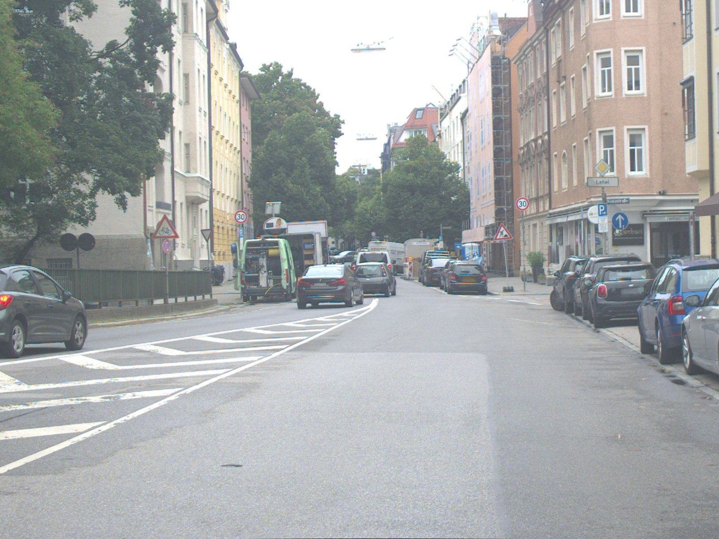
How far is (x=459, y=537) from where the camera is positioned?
28.0 feet

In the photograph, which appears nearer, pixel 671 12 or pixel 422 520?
pixel 422 520

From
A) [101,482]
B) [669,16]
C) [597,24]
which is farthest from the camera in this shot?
[597,24]

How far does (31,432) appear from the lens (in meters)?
13.4

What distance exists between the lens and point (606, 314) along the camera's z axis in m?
36.6

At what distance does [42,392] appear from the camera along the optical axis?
17.8m

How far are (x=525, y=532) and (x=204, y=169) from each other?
70.8 metres

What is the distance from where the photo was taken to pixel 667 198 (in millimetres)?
65541

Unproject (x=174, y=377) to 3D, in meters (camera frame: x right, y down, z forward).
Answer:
(-2.39, 1.38, 19.94)

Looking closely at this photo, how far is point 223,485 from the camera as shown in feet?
34.0

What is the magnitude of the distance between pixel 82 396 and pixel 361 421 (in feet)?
12.8

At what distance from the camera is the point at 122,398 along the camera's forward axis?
55.3 feet

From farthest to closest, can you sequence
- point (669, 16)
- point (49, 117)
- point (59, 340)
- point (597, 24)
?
point (597, 24), point (669, 16), point (49, 117), point (59, 340)

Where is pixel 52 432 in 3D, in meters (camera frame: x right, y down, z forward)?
(-2.68, 1.42, 13.49)

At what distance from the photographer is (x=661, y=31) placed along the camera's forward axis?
6554 centimetres

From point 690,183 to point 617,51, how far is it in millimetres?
6452

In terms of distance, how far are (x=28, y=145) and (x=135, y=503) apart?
2663cm

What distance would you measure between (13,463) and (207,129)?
6786 cm

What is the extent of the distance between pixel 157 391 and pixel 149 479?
7.12 m

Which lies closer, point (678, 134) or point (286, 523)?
point (286, 523)

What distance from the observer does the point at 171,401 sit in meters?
16.4

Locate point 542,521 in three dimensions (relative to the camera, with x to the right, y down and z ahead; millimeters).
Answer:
(1081, 1477, 9090)
